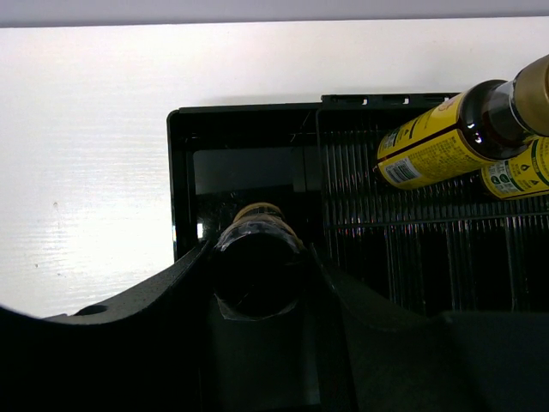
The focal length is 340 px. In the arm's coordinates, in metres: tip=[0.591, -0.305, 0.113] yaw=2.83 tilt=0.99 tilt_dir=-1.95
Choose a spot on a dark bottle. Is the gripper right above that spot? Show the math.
Dark bottle: at (481, 128)
Where the gripper would land: (259, 248)
Error right in the image ≈ 0.094 m
Error up in the image ≈ 0.052 m
Image right, in the arm's axes = (cos(yaw), sin(yaw)) = (cos(2.83), sin(2.83)) = (-0.952, 0.307)
Image up, in the arm's axes = (-sin(yaw), cos(yaw)) = (-0.307, -0.952)
Move = error right × image right + error up × image up = 0.094 × (-0.952, 0.307) + 0.052 × (-0.307, -0.952) = (-0.105, -0.021) m
Goal = tip + move = (0.591, -0.305) + (-0.105, -0.021) = (0.486, -0.326) m
Distance to move = √((-0.105)² + (-0.021)²) = 0.107 m
Lined up (within 0.02 m)? 0.107 ≥ 0.02, so no
